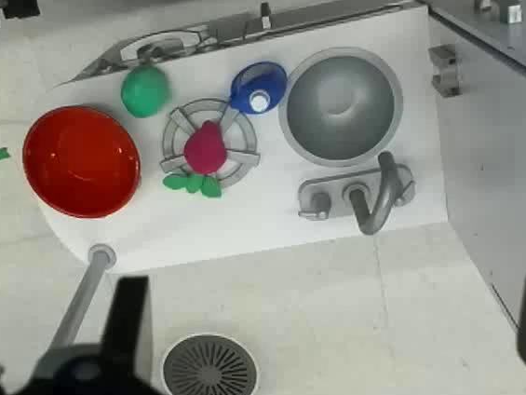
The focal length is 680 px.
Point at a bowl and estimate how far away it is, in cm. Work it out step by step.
Pixel: (82, 163)
Opposite edges: (22, 162), (140, 162)
Size in pixels = 140 - 22 = 118 px
Physical size ≈ 15.7 cm
Depth = focal length · physical size / size in pixels = 680 · 15.7 / 118 = 90.5 cm
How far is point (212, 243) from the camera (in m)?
1.014
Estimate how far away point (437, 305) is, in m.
1.489
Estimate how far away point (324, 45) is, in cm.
88.0
